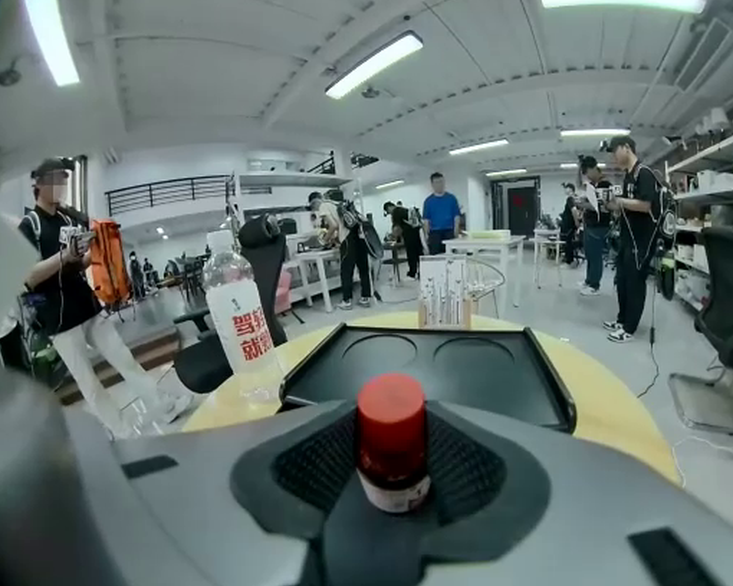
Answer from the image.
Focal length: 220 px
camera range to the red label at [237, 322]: 24.3 centimetres
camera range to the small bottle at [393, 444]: 8.1 centimetres
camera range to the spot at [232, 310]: 23.8 centimetres
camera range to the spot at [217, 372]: 81.7 centimetres
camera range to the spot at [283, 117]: 277.0 centimetres
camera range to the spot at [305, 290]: 325.5 centimetres
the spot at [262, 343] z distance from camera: 26.9 centimetres
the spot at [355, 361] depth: 22.8 centimetres
